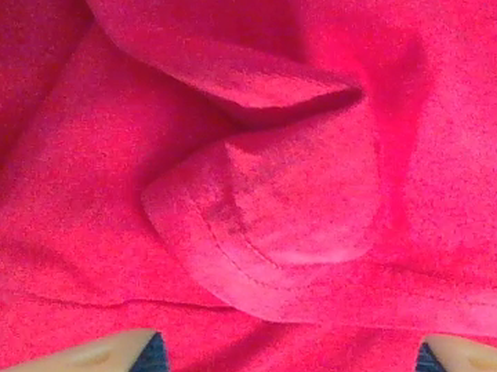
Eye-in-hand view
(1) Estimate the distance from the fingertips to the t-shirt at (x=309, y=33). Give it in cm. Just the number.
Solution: 7.4
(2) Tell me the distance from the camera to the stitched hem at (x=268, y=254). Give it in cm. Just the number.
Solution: 12.6
